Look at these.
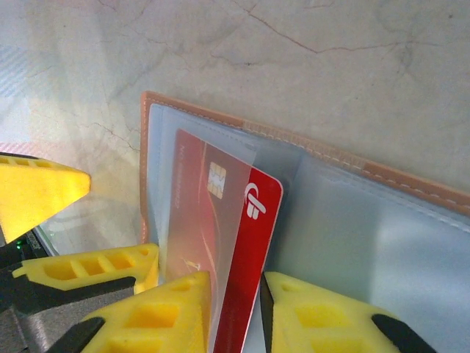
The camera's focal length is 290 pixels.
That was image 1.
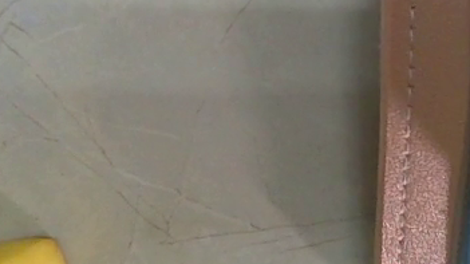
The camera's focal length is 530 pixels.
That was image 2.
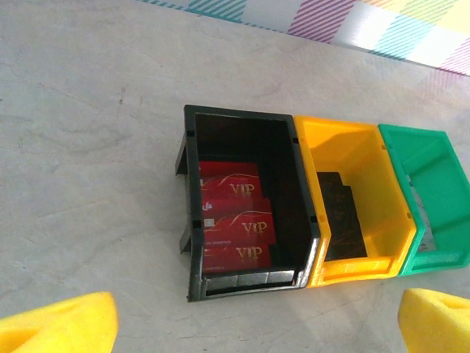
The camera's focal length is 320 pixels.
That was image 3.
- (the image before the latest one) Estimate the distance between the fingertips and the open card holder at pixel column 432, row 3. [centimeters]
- Approximately 5.0cm.
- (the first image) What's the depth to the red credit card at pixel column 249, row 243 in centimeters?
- 8.6cm or so.
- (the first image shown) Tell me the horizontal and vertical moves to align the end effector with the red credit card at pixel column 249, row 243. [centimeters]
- Just 0.4cm to the right and 1.7cm up.
